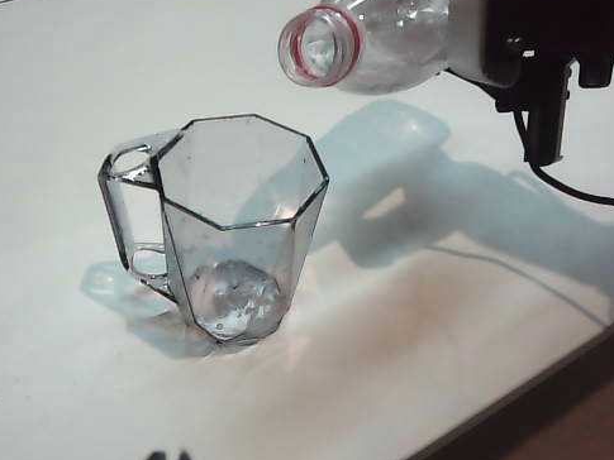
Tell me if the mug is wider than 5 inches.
no
